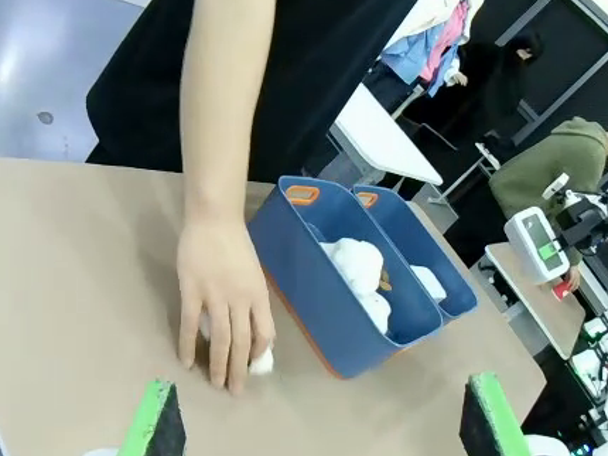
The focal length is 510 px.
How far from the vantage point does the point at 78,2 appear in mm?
2627

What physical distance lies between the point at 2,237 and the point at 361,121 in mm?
1348

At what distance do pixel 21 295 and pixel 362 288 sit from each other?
0.439 m

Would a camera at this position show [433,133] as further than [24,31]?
Yes

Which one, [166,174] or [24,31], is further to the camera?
[24,31]

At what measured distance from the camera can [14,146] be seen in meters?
1.657

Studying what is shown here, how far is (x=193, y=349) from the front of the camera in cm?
47.9

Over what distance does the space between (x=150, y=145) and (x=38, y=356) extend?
39.4cm

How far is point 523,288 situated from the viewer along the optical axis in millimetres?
2024

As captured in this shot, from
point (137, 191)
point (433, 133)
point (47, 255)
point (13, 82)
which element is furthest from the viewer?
point (433, 133)

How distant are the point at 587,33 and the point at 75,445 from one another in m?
5.072

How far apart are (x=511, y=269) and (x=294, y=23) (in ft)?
5.634

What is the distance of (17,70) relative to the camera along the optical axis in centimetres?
191.0

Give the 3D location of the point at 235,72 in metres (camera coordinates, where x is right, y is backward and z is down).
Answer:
(-0.067, -0.482, -0.151)

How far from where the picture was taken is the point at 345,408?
0.593m

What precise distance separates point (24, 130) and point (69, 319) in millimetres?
1625

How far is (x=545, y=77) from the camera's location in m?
4.345

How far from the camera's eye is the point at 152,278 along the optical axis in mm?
528

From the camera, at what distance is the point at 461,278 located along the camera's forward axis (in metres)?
0.912

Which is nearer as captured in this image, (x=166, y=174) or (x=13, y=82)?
(x=166, y=174)

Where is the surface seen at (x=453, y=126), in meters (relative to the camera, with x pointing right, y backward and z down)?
(1.022, -3.392, -0.704)

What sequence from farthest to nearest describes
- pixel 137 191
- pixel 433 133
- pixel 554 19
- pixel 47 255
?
pixel 554 19, pixel 433 133, pixel 137 191, pixel 47 255

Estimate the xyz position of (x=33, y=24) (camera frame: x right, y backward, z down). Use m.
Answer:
(-1.357, -2.186, -1.024)
